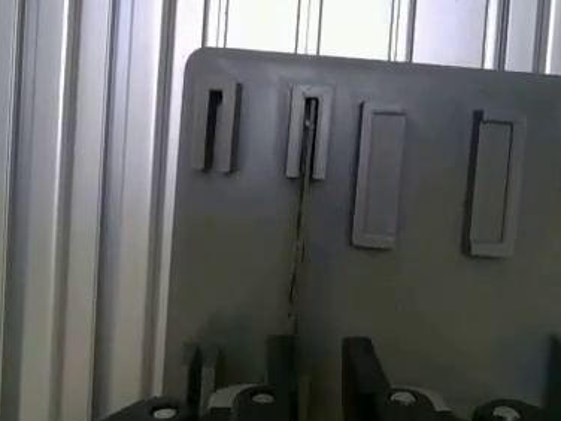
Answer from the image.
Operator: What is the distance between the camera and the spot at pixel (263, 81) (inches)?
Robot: Depth: 9.4 inches.
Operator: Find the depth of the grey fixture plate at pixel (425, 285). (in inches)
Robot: Looks like 9.7 inches.
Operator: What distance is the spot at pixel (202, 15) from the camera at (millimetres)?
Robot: That's 243 millimetres.
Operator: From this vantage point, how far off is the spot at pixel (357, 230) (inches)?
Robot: About 9.2 inches from the camera.
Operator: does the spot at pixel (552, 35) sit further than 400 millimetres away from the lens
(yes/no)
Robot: no
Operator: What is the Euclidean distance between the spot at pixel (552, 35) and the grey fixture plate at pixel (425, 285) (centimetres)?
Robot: Close to 11.9 centimetres.
